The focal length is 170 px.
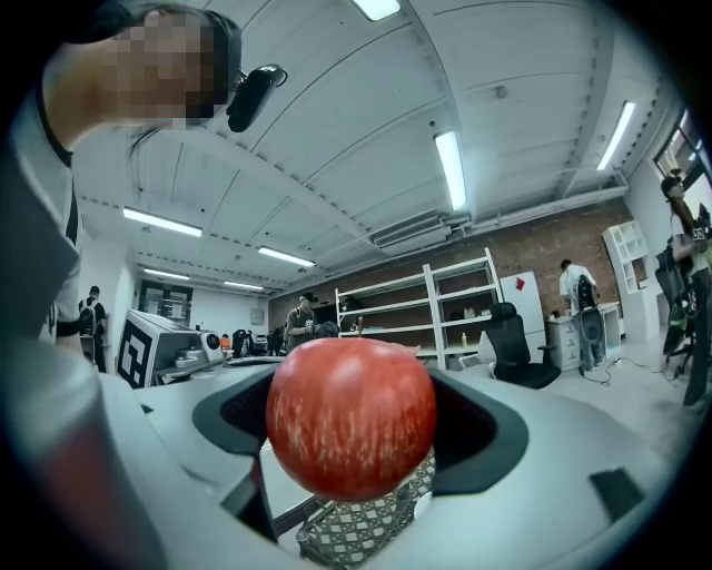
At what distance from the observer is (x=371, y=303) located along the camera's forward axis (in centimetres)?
324.1

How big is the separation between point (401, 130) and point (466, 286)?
7.374 ft

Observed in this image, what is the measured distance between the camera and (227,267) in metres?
3.31

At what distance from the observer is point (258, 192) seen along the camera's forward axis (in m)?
1.56

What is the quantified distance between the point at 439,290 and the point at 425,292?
9.42 inches

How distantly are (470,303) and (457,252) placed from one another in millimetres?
860

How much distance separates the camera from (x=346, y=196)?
1863 mm

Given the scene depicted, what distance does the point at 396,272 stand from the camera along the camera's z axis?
3097 mm

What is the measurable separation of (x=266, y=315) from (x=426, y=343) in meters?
5.01

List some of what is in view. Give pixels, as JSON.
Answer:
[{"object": "apple", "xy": [352, 419]}]

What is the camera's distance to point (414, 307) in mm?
2740

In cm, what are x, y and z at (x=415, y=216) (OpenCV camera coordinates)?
(79.5, -94.2, 213.6)

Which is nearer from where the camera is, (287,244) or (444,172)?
(444,172)

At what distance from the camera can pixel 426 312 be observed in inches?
102.65

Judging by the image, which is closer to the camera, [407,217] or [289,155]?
[289,155]

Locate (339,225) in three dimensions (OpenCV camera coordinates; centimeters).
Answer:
(-23.1, -79.3, 214.3)

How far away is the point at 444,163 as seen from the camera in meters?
1.15

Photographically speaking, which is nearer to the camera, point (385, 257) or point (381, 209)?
point (381, 209)
